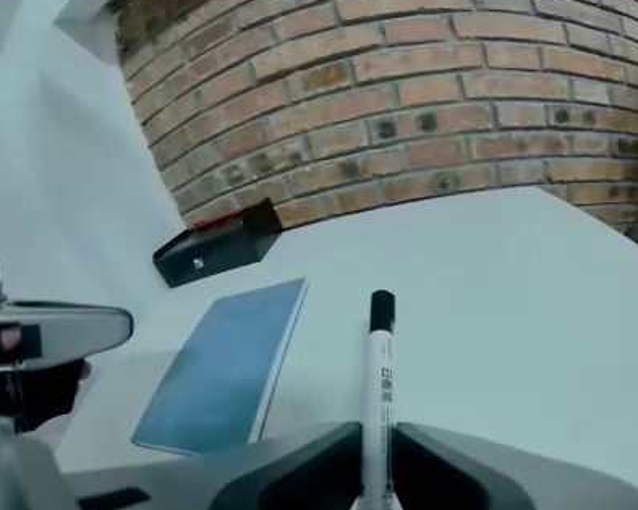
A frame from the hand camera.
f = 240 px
Tell me which of the white marker pen at [379, 394] and the point at [360, 227] sits nearer to the lens.
Options: the point at [360, 227] | the white marker pen at [379, 394]
Answer: the white marker pen at [379, 394]
Report the depth value at the point at [287, 255].
Options: 43 centimeters | 82 centimeters | 23 centimeters | 153 centimeters
Answer: 43 centimeters
the depth at the point at [246, 119]?
Options: 49 centimeters | 29 centimeters | 17 centimeters
Answer: 49 centimeters
Estimate how far from the lens the point at [209, 242] is.
Options: 28 centimeters | 17 centimeters | 45 centimeters | 73 centimeters
Answer: 45 centimeters
please estimate depth for the point at [169, 272]
Options: 51 centimeters | 99 centimeters
Answer: 51 centimeters
